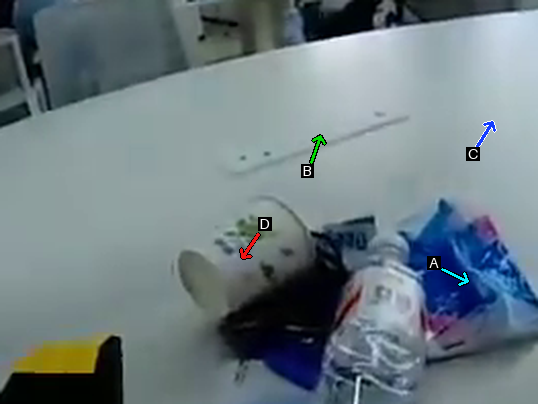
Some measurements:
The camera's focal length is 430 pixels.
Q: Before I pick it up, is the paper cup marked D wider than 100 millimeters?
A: No
